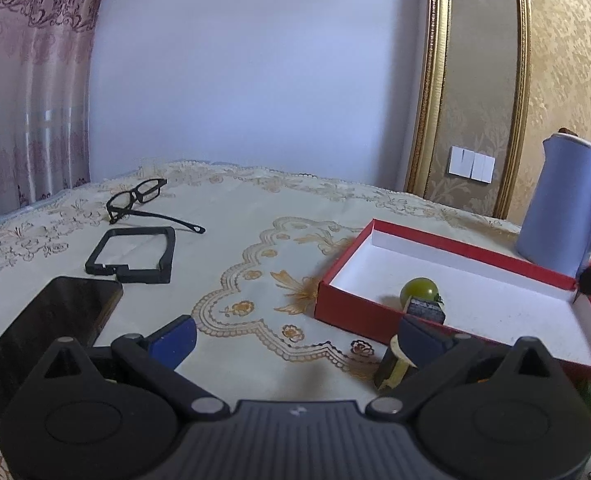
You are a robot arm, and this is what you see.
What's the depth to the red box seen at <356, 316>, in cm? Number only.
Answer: 21.7
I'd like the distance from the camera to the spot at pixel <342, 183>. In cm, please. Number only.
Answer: 69.0
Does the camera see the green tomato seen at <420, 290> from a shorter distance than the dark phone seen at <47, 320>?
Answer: Nope
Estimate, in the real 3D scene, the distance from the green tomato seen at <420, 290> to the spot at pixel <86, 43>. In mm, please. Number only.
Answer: 1372
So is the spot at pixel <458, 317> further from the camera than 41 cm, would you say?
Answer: Nope
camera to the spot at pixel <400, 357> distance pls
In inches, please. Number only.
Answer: 6.2
